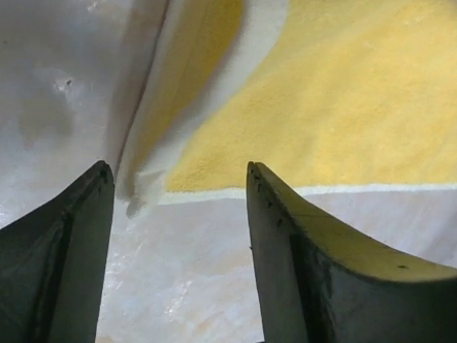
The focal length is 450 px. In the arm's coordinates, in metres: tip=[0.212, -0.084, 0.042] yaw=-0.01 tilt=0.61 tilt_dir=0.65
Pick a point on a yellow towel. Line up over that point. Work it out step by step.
Yellow towel: at (337, 74)
Spot straight below the gripper: (148, 139)
Error right in the image ≈ 0.095 m
Error up in the image ≈ 0.007 m
Image right, in the arm's axes = (cos(yaw), sin(yaw)) = (cos(-0.01), sin(-0.01)) = (1.000, -0.010)
Image up, in the arm's axes = (-sin(yaw), cos(yaw)) = (0.010, 1.000)
Move = error right × image right + error up × image up = 0.095 × (1.000, -0.010) + 0.007 × (0.010, 1.000) = (0.095, 0.006) m
Goal = tip + move = (0.212, -0.084) + (0.095, 0.006) = (0.307, -0.078) m
Length of the move = √(0.095² + 0.006²) = 0.095 m
Lined up before moving (within 0.02 m)? 0.095 ≥ 0.02, so no
